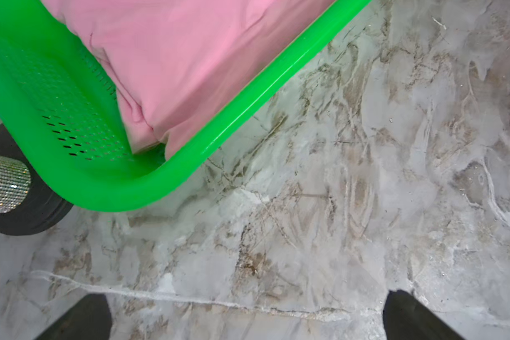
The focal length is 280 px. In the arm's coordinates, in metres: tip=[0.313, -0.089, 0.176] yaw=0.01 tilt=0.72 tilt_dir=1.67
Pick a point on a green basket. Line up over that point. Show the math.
Green basket: pixel (47, 87)
Going straight down, the gripper lands at: (263, 251)
Gap right in the picture ~ -0.180 m
Gap up in the picture ~ 0.129 m
Picture right, in the arm's axes = (cos(yaw), sin(yaw)) = (cos(0.01), sin(0.01)) = (1.000, 0.010)
Picture up, in the arm's axes = (-sin(yaw), cos(yaw)) = (-0.010, 1.000)
Move = gap right * picture right + gap up * picture up = -0.180 * (1.000, 0.010) + 0.129 * (-0.010, 1.000) = (-0.181, 0.127) m
Target = tip + move = (0.313, -0.089) + (-0.181, 0.127) = (0.132, 0.038) m
Length of the move = sqrt((-0.181)**2 + 0.127**2) = 0.221 m
Lined up to begin with (within 0.02 m)? 0.221 >= 0.02, so no
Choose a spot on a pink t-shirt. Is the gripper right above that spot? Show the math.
Pink t-shirt: pixel (185, 14)
Going straight down, the gripper lands at: (263, 251)
Gap right in the picture ~ -0.072 m
Gap up in the picture ~ 0.209 m
Picture right, in the arm's axes = (cos(yaw), sin(yaw)) = (cos(0.01), sin(0.01)) = (1.000, 0.010)
Picture up, in the arm's axes = (-sin(yaw), cos(yaw)) = (-0.010, 1.000)
Move = gap right * picture right + gap up * picture up = -0.072 * (1.000, 0.010) + 0.209 * (-0.010, 1.000) = (-0.074, 0.208) m
Target = tip + move = (0.313, -0.089) + (-0.074, 0.208) = (0.239, 0.119) m
Length of the move = sqrt((-0.074)**2 + 0.208**2) = 0.221 m
Lined up (within 0.02 m)? 0.221 >= 0.02, so no
